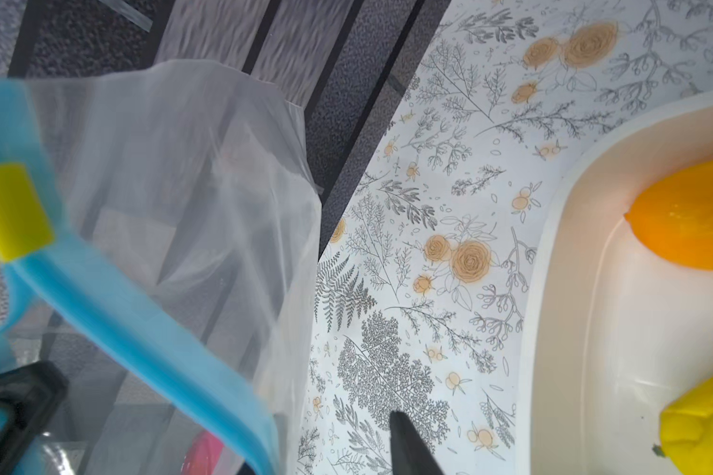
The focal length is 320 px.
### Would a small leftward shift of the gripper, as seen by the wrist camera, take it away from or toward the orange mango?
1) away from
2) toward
1

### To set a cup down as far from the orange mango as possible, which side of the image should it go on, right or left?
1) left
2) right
1

